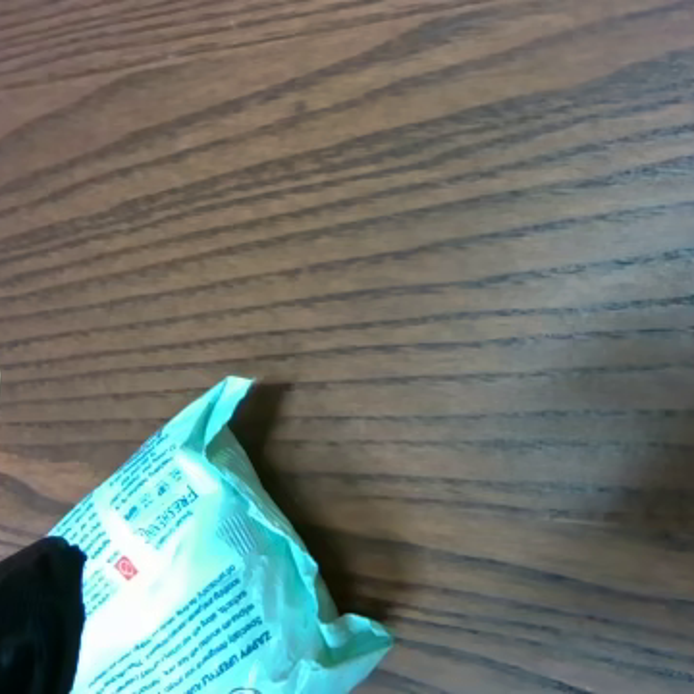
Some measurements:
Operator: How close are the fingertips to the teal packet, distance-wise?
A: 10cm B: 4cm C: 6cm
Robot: C
